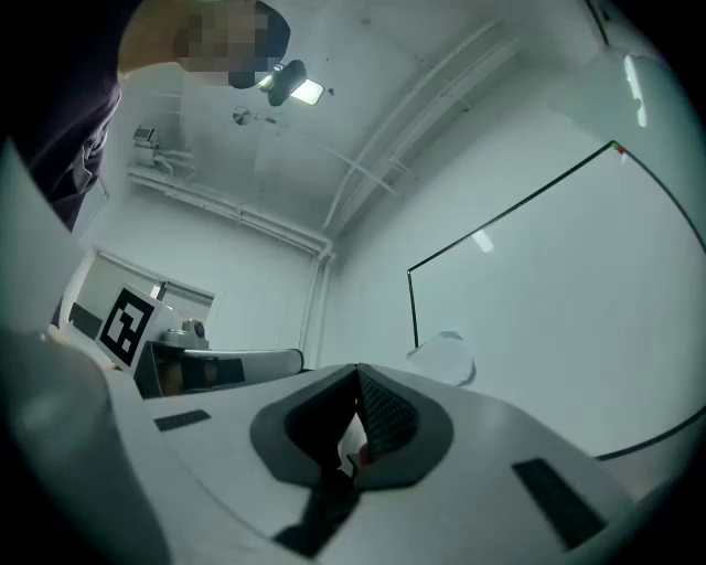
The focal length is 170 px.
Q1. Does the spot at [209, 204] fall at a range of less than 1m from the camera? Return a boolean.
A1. False

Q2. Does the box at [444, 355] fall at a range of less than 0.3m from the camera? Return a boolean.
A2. False

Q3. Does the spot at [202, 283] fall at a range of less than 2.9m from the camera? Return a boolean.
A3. True

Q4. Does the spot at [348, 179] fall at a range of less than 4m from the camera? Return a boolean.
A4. True

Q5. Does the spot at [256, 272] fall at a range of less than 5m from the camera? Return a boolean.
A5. True

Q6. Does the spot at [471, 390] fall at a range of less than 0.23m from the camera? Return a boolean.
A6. False

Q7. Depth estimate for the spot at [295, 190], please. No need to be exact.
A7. 2.4m.

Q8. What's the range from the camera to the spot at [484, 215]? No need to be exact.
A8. 0.9m.

